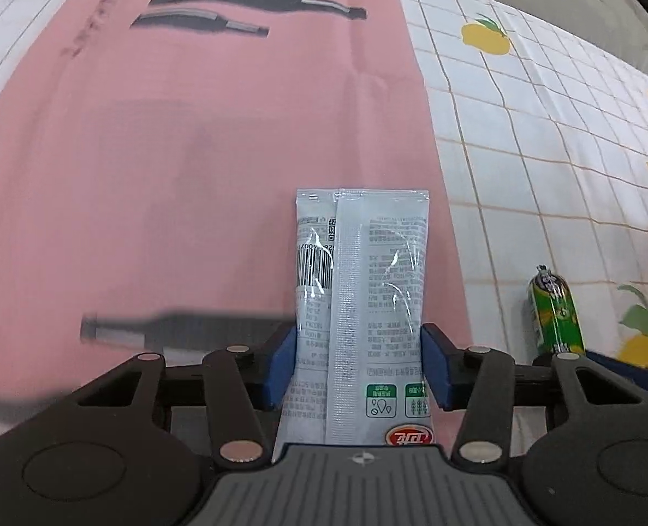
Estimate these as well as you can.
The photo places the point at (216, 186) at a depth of 192 mm.
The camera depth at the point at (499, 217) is 223 mm.
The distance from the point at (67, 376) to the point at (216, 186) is 114 mm.
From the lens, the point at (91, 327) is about 152 mm away.
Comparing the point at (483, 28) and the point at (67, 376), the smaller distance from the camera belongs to the point at (67, 376).
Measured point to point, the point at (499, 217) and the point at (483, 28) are 232 mm apart.
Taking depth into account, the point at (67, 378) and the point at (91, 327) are 25 mm apart.
